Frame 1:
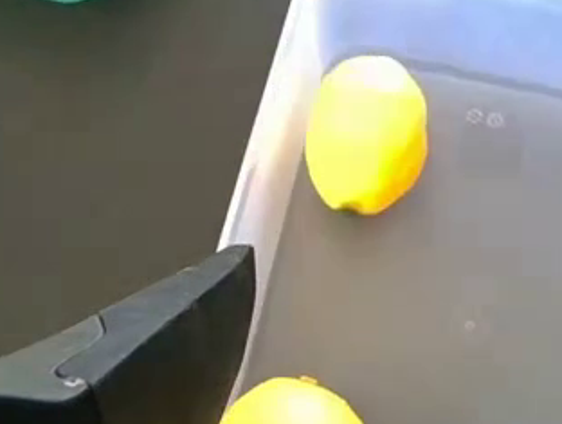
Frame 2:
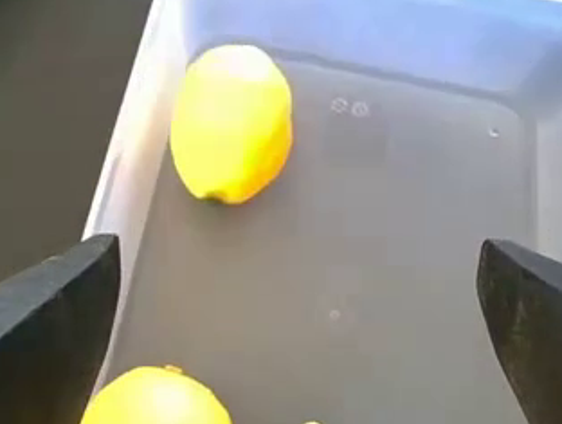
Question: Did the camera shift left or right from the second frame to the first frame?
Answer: left

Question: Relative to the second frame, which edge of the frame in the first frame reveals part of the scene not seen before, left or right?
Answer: left

